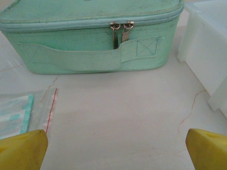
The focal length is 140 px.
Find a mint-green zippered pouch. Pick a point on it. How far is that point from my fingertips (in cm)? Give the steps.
Where the fingertips would meet: at (116, 136), depth ≈ 9.4 cm
Mint-green zippered pouch: at (92, 39), depth ≈ 17.0 cm
Forward = object depth − fingertip depth = 17.0 − 9.4 = 7.6 cm
Right of the fingertips ≈ -2.8 cm
Down from the fingertips ≈ -9.1 cm
Straight-line distance = √(forward² + right² + down²) = √(7.6² + (-2.8)² + (-9.1)²) = 12.2 cm
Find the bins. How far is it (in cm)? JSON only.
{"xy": [205, 46], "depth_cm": 16.7}
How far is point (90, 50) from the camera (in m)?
0.186
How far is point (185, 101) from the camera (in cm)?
17.9
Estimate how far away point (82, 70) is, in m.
0.198
